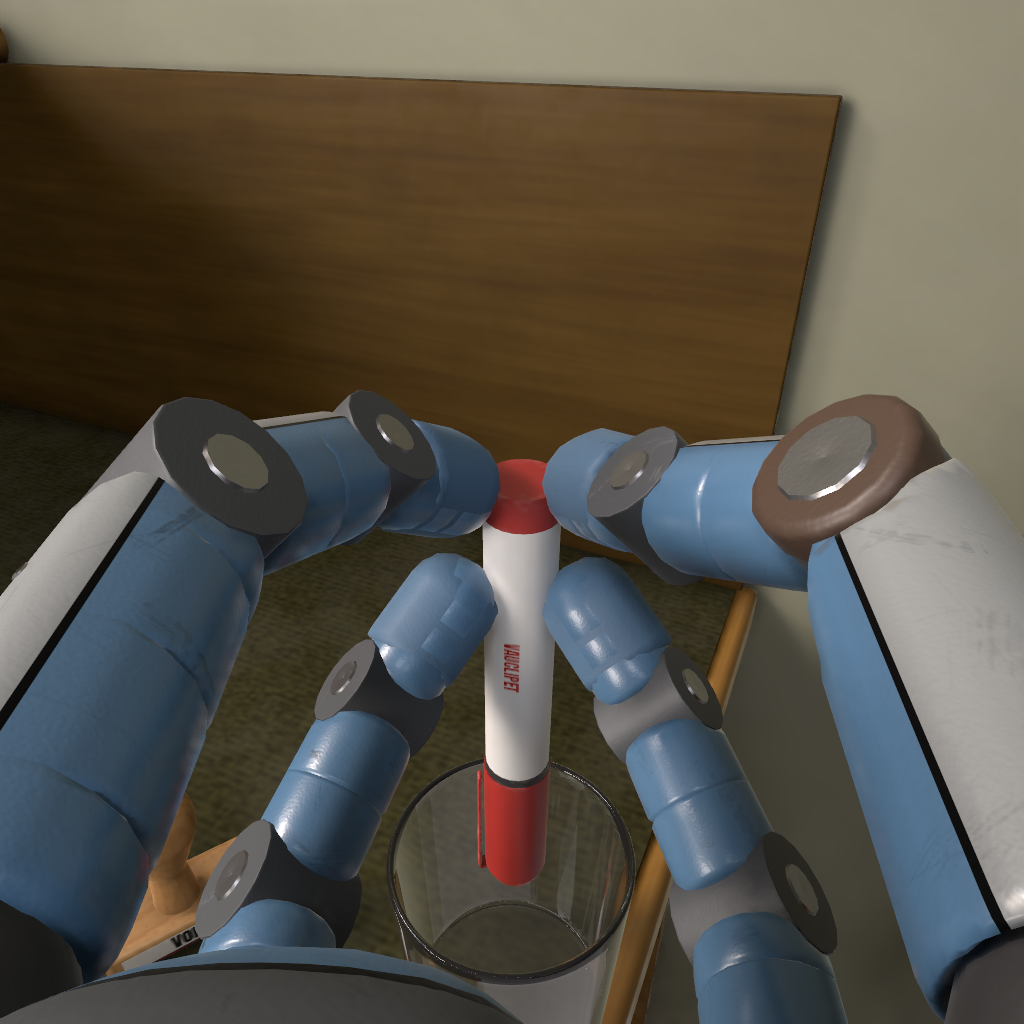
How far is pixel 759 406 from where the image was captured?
45.2cm

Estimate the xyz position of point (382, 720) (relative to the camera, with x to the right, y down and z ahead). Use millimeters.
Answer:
(-26, 42, 159)

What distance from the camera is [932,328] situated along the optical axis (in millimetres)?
408

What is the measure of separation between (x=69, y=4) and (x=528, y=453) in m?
0.430

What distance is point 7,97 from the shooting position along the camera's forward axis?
573 mm

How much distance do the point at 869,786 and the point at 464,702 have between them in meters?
0.381

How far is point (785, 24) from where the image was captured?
0.371m

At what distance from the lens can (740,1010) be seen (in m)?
0.122

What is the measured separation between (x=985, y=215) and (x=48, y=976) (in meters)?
0.446

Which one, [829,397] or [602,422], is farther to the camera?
[602,422]

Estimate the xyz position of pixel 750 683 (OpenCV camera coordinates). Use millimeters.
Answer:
(172, 124, 570)

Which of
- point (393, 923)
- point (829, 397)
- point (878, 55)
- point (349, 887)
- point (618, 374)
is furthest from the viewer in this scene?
point (618, 374)

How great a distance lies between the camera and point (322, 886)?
5.61 inches

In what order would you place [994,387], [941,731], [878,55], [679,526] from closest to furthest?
[941,731], [679,526], [878,55], [994,387]

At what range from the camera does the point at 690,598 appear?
51.3cm

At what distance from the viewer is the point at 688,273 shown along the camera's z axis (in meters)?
0.432

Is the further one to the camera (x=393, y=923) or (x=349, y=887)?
(x=393, y=923)

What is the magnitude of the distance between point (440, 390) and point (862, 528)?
0.474m

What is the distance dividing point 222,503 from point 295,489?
0.043ft

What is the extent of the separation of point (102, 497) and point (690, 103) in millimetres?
390

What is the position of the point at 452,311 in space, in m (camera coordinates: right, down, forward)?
(-0.038, -0.128, 0.506)

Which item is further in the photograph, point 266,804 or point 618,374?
point 618,374

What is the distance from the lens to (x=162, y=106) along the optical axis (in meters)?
0.521
